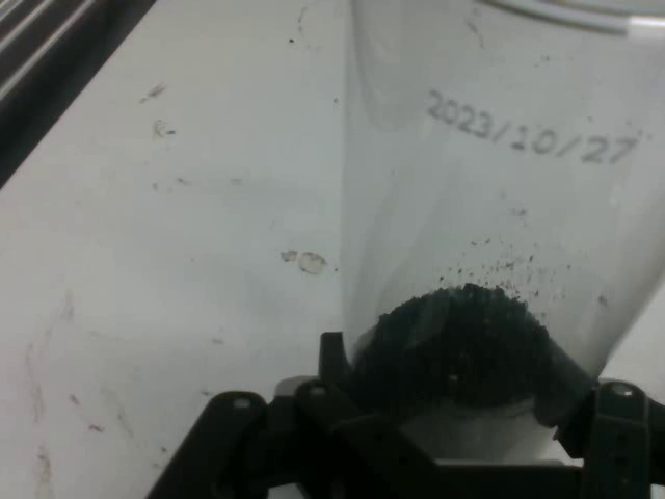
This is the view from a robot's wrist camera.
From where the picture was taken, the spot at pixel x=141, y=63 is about 39 cm away.
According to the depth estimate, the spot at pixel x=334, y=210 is 30 cm from the camera.
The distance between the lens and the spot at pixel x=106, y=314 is 26 cm.
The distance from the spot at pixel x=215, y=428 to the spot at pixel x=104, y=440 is 12 cm.
